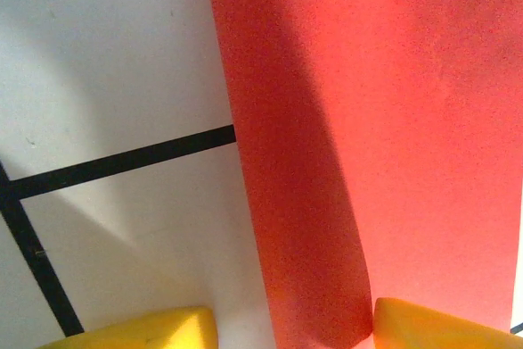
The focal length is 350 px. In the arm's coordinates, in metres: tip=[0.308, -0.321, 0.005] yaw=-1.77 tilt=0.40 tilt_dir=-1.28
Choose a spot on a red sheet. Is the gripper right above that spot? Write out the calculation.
Red sheet: at (378, 84)
Spot straight below the gripper: (287, 313)
Offset right in the image: about 0.023 m
Offset up in the image: about 0.059 m
Image right, in the arm's axes = (cos(yaw), sin(yaw)) = (cos(-1.77), sin(-1.77)) = (-0.198, -0.980)
Image up, in the arm's axes = (-sin(yaw), cos(yaw)) = (0.980, -0.198)
Move = offset right * image right + offset up * image up = 0.023 * (-0.198, -0.980) + 0.059 * (0.980, -0.198) = (0.053, -0.034) m
Target = tip + move = (0.308, -0.321) + (0.053, -0.034) = (0.361, -0.355) m
Length of the move = sqrt(0.053^2 + (-0.034)^2) = 0.063 m
Lined up (within 0.02 m)? 0.063 >= 0.02, so no
